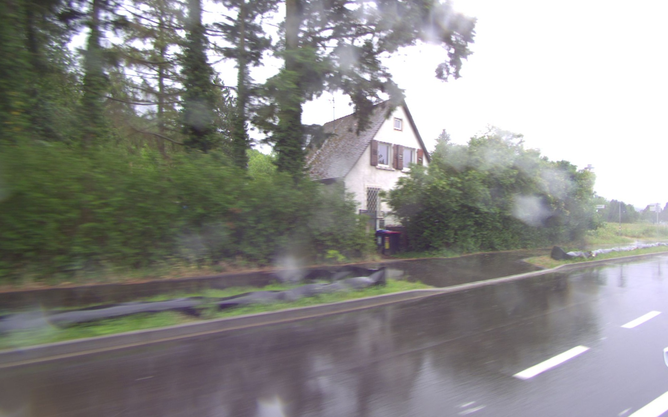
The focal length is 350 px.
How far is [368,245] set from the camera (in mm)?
11916

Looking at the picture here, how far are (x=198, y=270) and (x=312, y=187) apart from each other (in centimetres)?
373

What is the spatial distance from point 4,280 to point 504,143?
1814 centimetres

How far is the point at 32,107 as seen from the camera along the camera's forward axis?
1082 cm

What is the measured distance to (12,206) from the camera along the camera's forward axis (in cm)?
671

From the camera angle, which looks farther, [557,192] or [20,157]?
[557,192]

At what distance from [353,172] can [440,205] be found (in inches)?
292

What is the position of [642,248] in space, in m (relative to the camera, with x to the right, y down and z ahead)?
(15.88, 1.99, 17.89)

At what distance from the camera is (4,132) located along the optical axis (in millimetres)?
8421

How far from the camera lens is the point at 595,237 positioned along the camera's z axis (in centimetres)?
2246

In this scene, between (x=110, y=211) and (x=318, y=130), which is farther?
(x=318, y=130)

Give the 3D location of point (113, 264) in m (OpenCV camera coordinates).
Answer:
(-4.84, 1.19, 7.78)

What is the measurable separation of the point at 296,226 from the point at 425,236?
638 cm

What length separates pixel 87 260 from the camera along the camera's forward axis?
25.2 ft

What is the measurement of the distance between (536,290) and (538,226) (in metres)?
3.18

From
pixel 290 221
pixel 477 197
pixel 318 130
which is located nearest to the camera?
pixel 290 221

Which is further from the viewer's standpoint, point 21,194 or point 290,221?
point 290,221

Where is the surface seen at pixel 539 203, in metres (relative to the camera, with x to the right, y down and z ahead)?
(10.17, -0.25, 17.30)

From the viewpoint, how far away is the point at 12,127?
27.9 feet

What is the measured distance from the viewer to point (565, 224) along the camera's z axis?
1925 cm

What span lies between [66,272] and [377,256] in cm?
847

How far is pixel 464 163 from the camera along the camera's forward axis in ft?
46.0

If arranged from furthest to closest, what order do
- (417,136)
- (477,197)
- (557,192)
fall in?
(417,136) > (557,192) > (477,197)
